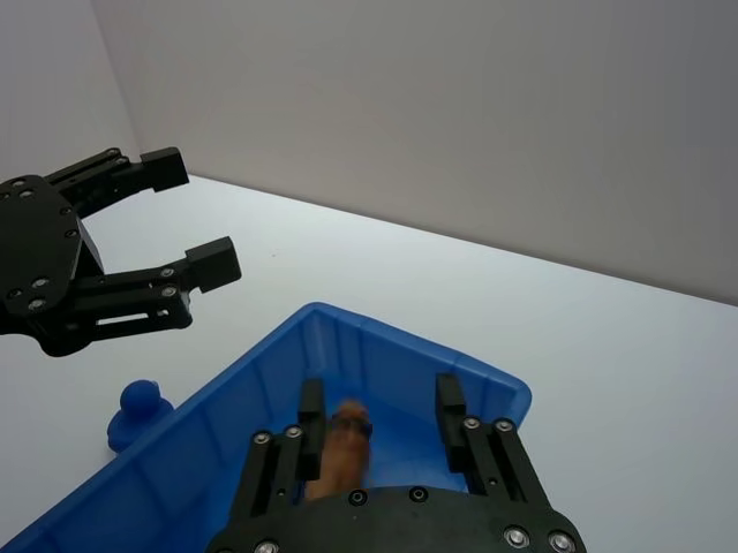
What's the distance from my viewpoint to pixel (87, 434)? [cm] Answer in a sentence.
The distance between the lens and pixel (87, 434) is 35.3 cm.
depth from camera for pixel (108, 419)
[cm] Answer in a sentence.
Relative to the camera, pixel (108, 419) sits at a depth of 36.2 cm.
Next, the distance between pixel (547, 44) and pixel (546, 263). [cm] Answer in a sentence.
The real-world distance between pixel (547, 44) and pixel (546, 263) is approximately 22.3 cm.
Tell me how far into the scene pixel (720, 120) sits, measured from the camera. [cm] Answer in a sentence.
The range from the camera to pixel (720, 120) is 37.5 cm.
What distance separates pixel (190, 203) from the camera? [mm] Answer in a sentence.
The distance between the lens and pixel (190, 203) is 682 mm.
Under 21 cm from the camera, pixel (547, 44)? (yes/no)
No
